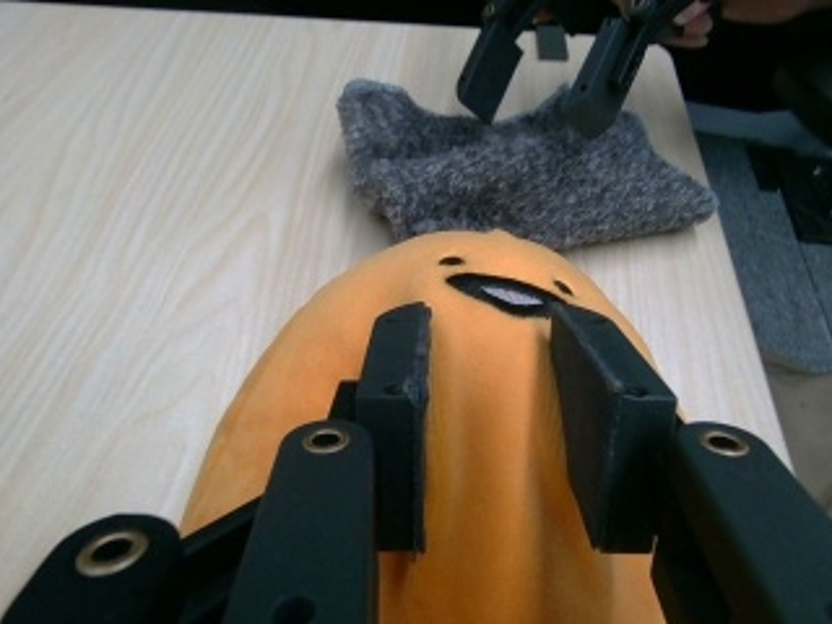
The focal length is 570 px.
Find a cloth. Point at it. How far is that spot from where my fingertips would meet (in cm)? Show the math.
Where the fingertips would meet: pixel (487, 349), depth ≈ 11.4 cm
Cloth: pixel (448, 172), depth ≈ 25.4 cm
Ahead = object depth − fingertip depth = 25.4 − 11.4 = 14.0 cm
Right of the fingertips ≈ -0.6 cm
Down from the fingertips ≈ -7.0 cm
Total distance = √(ahead² + right² + down²) = √(14.0² + (-0.6)² + (-7.0)²) = 15.7 cm
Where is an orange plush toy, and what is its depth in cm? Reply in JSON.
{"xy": [510, 565], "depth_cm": 8.7}
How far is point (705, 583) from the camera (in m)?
0.067
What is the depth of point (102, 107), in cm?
34.8
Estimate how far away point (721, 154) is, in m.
1.392
